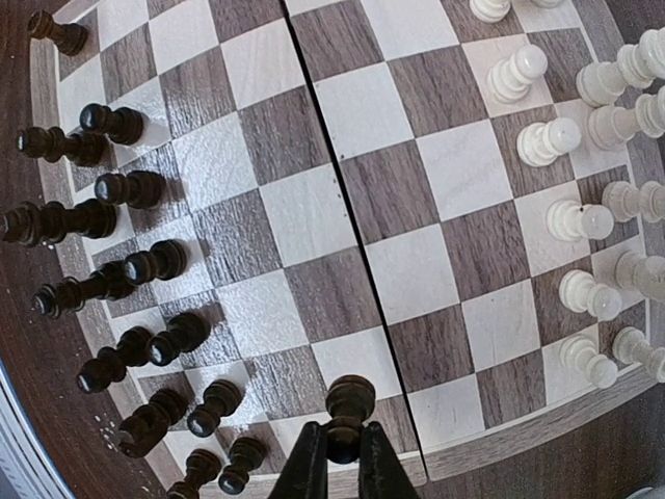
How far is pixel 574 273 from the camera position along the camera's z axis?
0.113m

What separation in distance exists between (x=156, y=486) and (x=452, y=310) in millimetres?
225

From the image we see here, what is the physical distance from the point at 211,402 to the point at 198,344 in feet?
0.079

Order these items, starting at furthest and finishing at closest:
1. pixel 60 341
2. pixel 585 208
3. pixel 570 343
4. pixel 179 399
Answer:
pixel 60 341, pixel 179 399, pixel 570 343, pixel 585 208

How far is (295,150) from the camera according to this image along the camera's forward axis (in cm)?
12.1

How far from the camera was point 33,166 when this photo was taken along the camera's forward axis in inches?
6.29

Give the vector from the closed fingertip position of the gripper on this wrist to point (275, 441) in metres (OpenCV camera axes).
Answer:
(-0.029, 0.031, 0.045)

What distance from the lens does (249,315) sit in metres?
0.131

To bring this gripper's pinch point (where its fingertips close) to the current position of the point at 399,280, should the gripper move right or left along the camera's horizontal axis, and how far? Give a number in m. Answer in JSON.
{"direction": "right", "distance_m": 0.020}

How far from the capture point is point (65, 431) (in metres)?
0.185

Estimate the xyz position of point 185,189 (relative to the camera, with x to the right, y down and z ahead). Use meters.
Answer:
(-0.059, -0.022, 0.127)

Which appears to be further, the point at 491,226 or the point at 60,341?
the point at 60,341

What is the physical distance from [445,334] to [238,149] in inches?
4.04

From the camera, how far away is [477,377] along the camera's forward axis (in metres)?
0.126

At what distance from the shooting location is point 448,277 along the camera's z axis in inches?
4.82

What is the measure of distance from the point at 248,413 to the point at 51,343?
156 millimetres

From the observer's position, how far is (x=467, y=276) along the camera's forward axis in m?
0.122

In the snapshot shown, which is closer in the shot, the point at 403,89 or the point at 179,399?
the point at 403,89

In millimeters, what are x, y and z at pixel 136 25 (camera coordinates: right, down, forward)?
(-91, -100, 120)

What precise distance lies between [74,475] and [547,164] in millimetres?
375

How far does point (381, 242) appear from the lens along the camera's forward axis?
0.403 feet

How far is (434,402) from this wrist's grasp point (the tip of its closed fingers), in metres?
0.053

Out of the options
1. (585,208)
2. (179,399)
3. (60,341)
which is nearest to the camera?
(585,208)

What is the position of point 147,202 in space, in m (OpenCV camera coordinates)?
(-0.074, -0.017, 0.123)

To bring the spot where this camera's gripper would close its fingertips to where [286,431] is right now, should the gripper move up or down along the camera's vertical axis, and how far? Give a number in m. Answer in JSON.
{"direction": "down", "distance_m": 0.025}

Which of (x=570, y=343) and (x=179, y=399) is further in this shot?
(x=179, y=399)

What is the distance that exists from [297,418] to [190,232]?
0.286 feet
